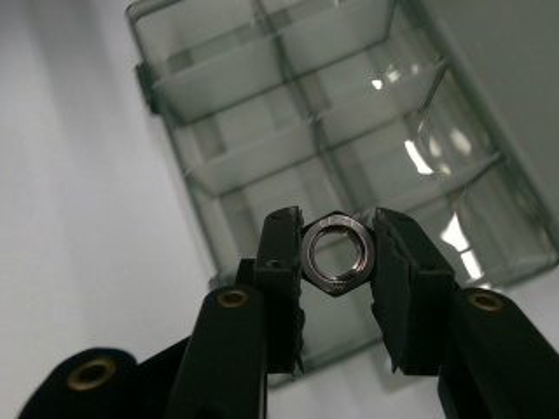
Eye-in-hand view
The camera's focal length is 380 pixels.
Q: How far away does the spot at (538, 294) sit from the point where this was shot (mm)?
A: I'd say 176 mm.
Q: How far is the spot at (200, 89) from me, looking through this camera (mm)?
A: I'd say 197 mm.
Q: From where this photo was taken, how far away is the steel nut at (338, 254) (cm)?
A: Depth: 19.2 cm.
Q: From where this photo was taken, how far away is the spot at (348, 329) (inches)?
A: The spot at (348, 329) sits about 7.3 in away.
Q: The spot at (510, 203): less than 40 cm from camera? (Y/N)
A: Y
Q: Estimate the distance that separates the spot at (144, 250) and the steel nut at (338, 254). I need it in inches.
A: Close to 4.1 in.
